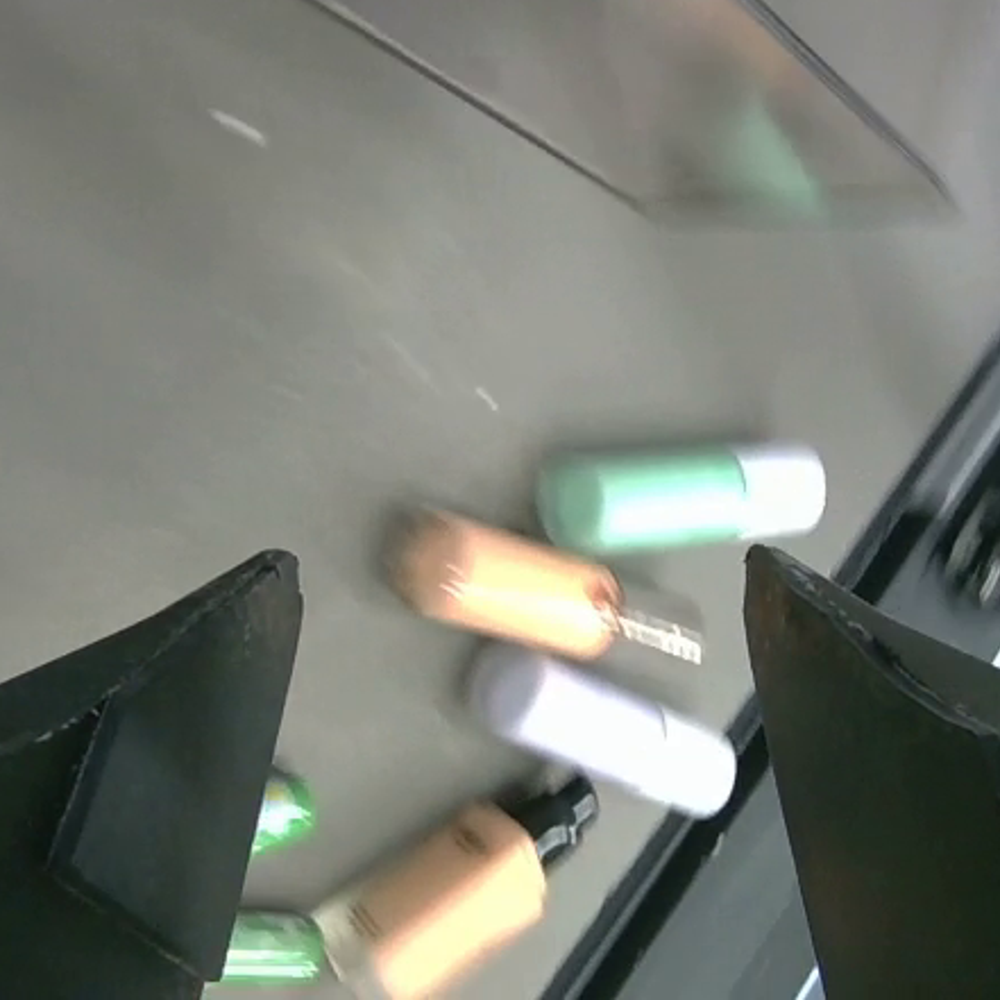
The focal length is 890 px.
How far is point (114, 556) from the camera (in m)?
0.226
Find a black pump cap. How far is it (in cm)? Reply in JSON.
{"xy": [558, 817], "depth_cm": 30.0}
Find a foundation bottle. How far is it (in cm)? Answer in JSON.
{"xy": [418, 921], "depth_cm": 26.7}
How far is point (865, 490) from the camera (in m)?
0.410
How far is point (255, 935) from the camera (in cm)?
25.0
